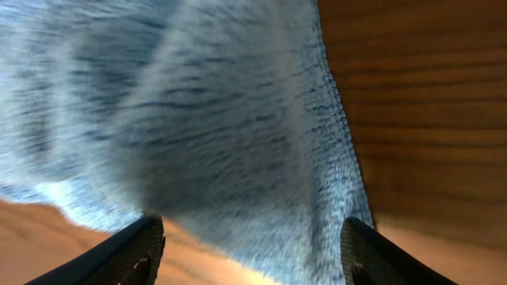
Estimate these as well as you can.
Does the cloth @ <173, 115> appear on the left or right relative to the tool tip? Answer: left
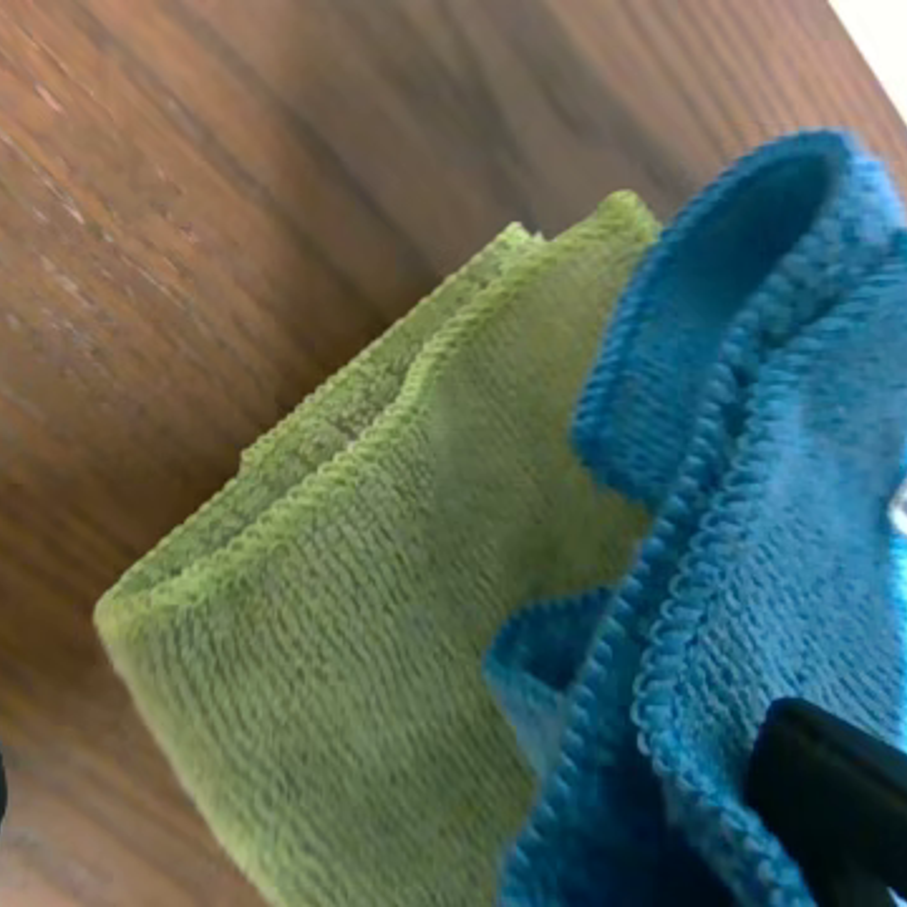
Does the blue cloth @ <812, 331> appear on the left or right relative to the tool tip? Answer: right
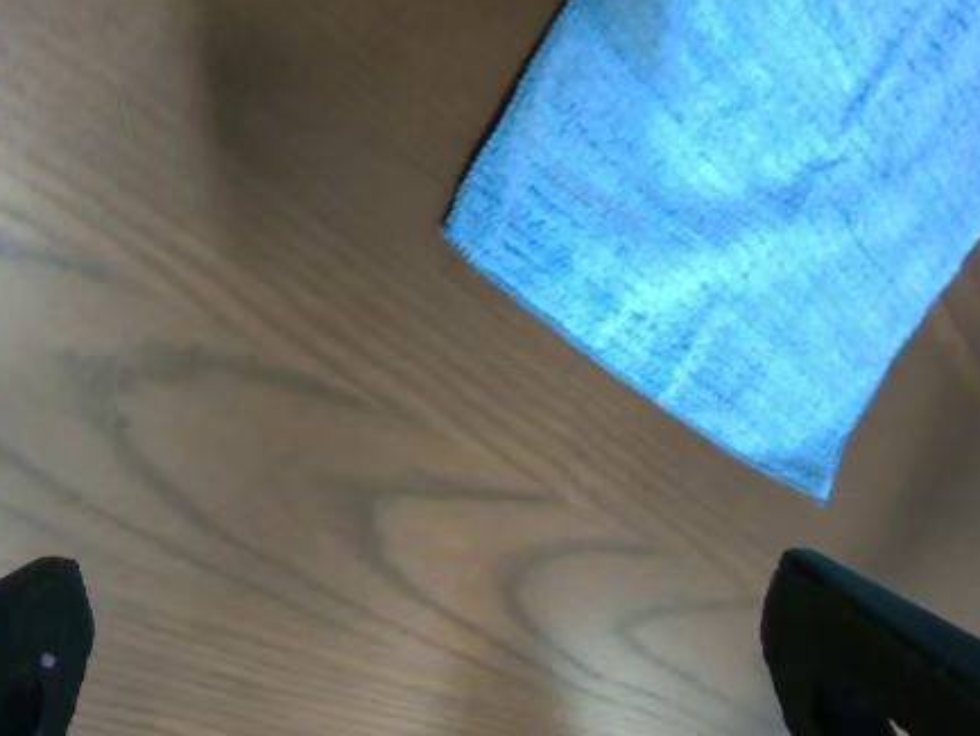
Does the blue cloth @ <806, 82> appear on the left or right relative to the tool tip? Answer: right
